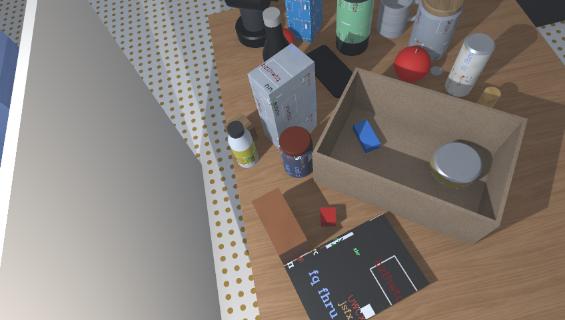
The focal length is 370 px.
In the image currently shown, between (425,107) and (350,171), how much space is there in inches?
8.25

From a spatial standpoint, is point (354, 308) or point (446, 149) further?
point (446, 149)

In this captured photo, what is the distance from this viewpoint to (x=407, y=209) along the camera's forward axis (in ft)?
2.093

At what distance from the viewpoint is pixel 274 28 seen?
637mm

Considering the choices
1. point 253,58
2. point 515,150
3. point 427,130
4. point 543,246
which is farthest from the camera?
point 253,58

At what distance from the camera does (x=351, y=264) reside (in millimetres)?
631

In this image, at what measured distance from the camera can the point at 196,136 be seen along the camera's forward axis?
1758 millimetres

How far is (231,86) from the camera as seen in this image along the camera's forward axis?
0.859 metres

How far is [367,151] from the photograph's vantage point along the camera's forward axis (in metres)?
0.738

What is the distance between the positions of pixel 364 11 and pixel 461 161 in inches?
13.89

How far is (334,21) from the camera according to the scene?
36.05 inches

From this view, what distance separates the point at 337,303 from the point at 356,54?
54.8 cm

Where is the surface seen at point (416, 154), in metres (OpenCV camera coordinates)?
(0.264, -0.011, 0.729)

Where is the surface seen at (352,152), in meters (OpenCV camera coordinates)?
(0.142, -0.016, 0.746)

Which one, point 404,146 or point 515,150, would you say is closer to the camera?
point 515,150

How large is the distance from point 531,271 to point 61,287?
0.745 meters

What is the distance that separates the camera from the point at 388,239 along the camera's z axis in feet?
2.108

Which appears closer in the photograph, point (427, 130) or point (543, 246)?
point (543, 246)

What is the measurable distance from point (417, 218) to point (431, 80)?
1.085 feet

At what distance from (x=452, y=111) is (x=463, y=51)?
4.70 inches

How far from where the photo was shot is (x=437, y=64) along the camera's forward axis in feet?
2.705

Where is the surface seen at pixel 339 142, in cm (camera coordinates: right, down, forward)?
(11.7, -3.6, 76.0)

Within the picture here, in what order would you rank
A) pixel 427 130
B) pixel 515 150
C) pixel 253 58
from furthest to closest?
pixel 253 58 → pixel 427 130 → pixel 515 150
